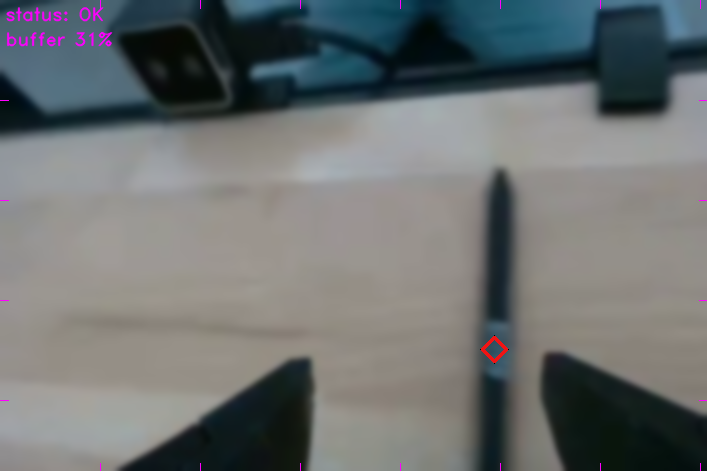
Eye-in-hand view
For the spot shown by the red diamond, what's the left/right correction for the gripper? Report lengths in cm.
right: 2.7

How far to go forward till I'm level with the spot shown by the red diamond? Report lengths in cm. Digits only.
4.8

